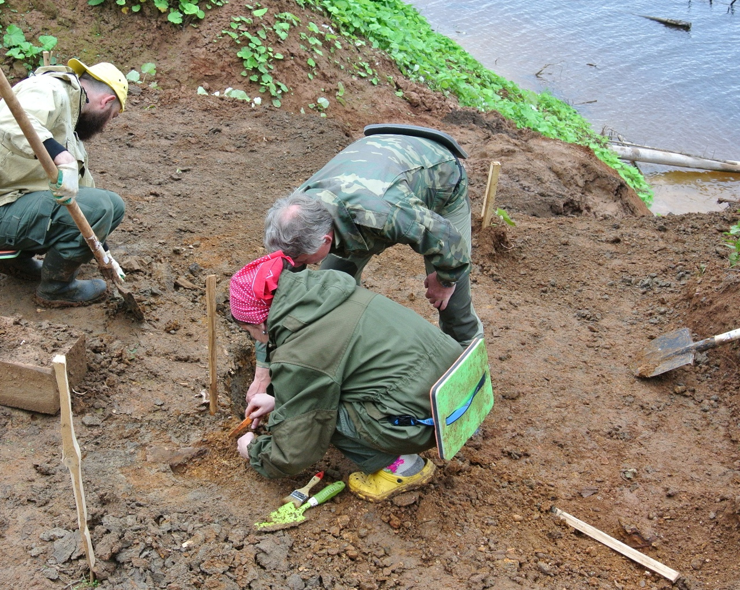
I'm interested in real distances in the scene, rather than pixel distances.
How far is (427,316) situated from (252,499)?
86.2 inches

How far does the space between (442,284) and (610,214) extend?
450cm

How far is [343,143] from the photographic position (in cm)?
679

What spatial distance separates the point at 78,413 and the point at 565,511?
2.49 m

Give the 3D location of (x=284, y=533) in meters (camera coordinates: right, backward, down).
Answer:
(-0.37, -2.78, 1.04)

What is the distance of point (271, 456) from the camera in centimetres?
271

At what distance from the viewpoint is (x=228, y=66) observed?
7117mm

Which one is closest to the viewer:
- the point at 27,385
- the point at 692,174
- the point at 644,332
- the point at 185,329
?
the point at 27,385

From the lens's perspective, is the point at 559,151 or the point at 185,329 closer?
the point at 185,329

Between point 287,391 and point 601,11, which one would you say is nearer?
point 287,391

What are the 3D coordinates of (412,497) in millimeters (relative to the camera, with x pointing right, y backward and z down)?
(199, -2998, 949)

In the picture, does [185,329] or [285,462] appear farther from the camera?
[185,329]

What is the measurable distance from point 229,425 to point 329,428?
0.90 m

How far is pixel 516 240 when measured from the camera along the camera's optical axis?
5996 mm

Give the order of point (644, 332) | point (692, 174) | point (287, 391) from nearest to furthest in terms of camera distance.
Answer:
point (287, 391)
point (644, 332)
point (692, 174)

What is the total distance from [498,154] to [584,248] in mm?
2109

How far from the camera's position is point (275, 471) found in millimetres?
2811

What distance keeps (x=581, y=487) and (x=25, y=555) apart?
2.59 m

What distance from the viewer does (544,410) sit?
156 inches

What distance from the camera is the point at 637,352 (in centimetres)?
452

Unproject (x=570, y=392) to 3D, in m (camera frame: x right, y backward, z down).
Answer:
(1.29, -4.12, 0.63)

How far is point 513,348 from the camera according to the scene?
4.54 m

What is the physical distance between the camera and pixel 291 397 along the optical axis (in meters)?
2.57
